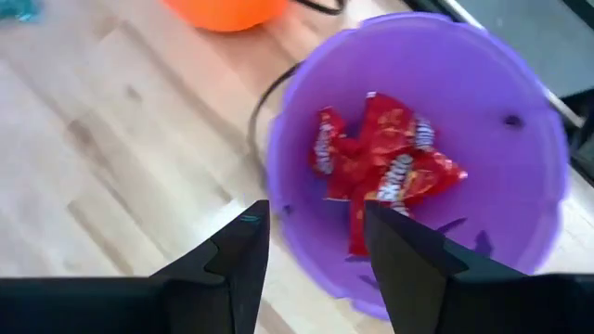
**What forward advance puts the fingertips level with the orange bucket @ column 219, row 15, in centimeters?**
20.0 cm

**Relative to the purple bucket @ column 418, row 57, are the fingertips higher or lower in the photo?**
lower

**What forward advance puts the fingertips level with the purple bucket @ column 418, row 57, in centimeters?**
12.7 cm

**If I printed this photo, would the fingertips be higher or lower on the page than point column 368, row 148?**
lower

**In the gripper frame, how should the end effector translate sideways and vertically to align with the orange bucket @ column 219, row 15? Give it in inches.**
left by 3.1 in, up by 3.4 in

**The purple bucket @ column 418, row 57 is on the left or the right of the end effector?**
right

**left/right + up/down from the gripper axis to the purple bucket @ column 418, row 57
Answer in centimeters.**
right by 7.5 cm, up by 5.2 cm

